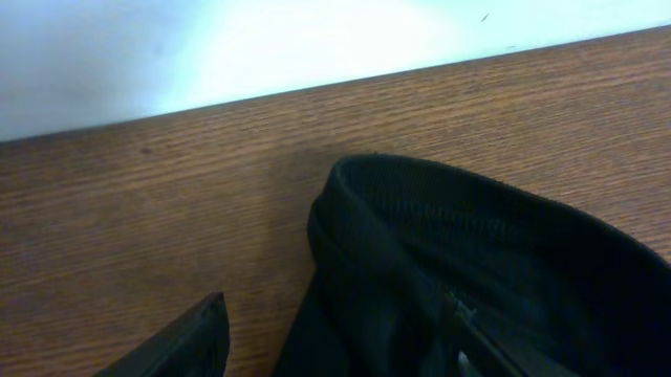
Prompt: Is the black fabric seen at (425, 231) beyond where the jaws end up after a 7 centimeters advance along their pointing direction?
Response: Nope.

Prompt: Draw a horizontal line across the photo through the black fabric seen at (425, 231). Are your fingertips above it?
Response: Nope.

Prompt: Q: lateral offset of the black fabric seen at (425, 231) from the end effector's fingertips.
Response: 3.1 centimeters to the right.

